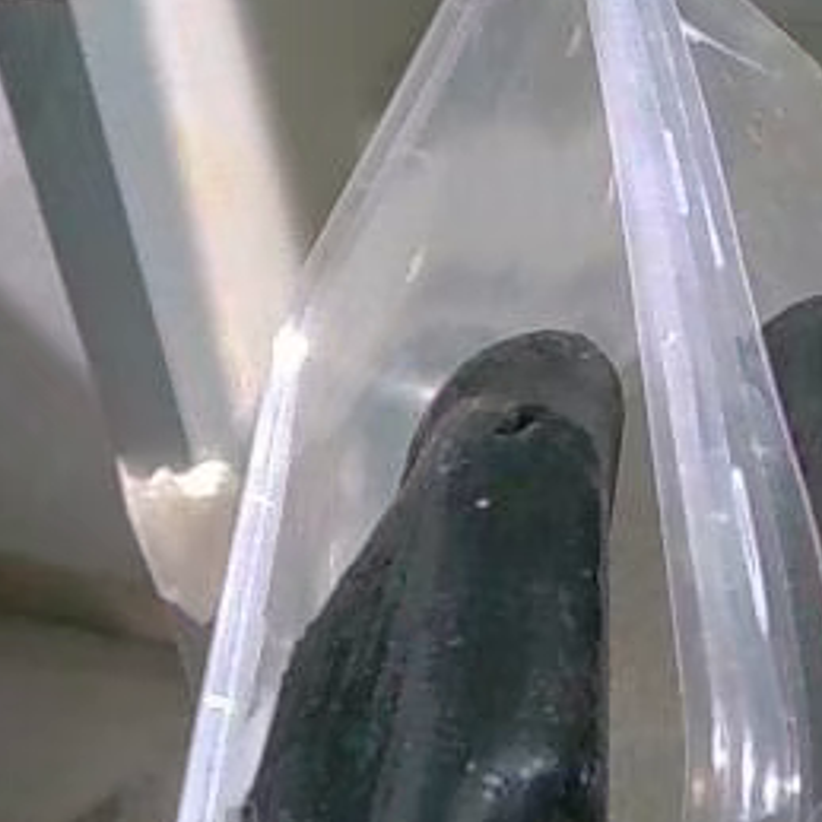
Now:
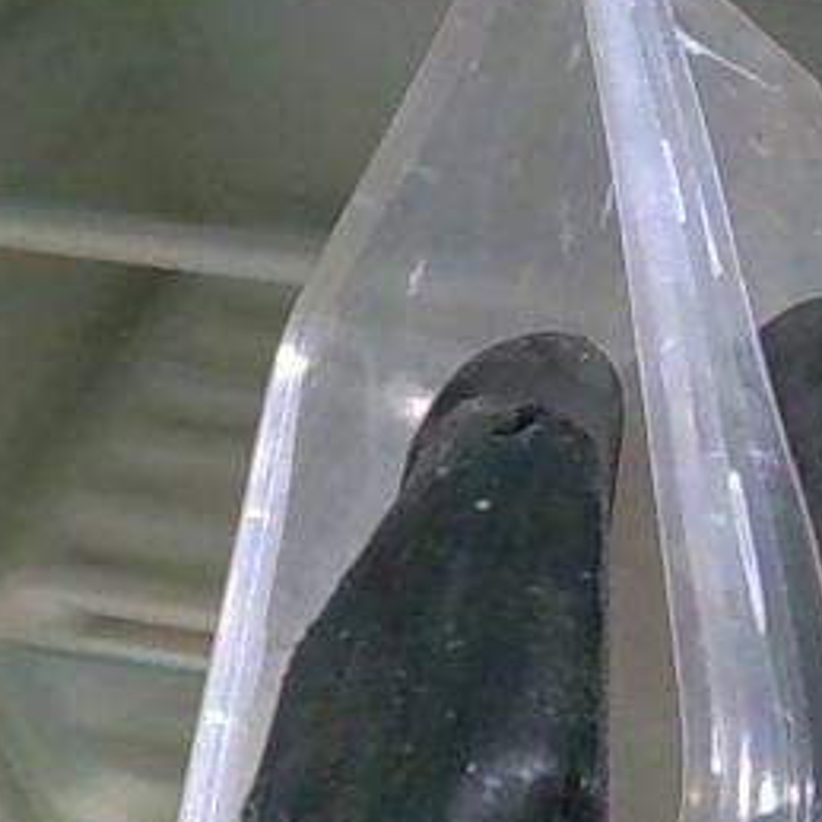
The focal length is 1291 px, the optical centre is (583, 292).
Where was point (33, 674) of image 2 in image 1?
hidden
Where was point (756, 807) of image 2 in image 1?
moved
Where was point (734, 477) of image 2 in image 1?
moved
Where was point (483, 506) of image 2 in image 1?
on the gripper
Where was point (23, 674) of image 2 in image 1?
hidden
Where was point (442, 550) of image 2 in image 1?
on the gripper
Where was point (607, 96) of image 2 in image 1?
moved
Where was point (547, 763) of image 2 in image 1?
on the gripper
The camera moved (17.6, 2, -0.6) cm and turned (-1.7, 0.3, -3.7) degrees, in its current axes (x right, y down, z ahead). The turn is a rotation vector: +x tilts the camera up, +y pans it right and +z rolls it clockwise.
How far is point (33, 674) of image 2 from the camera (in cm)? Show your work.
Same point in image 1: hidden, so can't triangulate
Depth by eye ≈ 47.1 cm
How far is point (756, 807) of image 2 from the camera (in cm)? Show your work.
Same point in image 1: it moved, so can't triangulate
Depth by eye ≈ 6.6 cm
